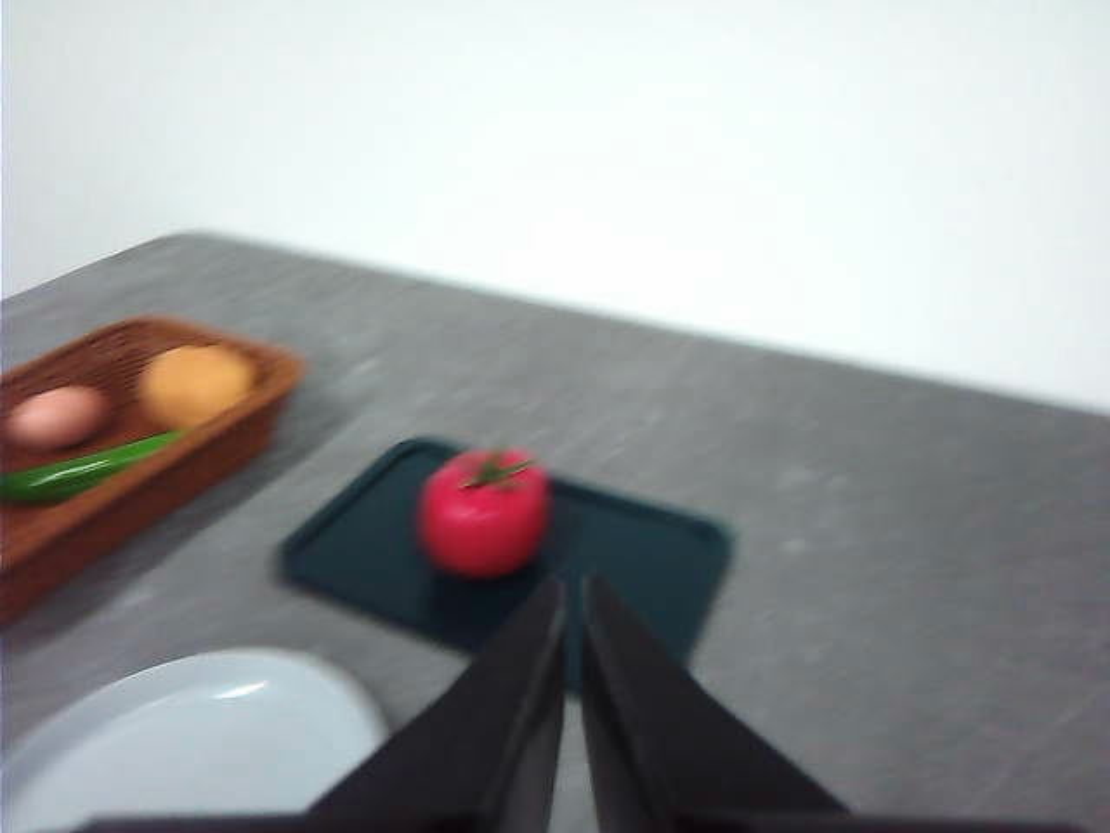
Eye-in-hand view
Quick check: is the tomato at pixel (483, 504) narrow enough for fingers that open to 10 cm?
Yep
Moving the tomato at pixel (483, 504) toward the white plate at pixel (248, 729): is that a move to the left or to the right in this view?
Left
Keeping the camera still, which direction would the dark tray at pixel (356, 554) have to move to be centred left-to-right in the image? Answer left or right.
Right
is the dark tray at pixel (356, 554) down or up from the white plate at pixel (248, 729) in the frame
Up
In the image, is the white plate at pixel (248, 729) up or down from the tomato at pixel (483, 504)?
Down
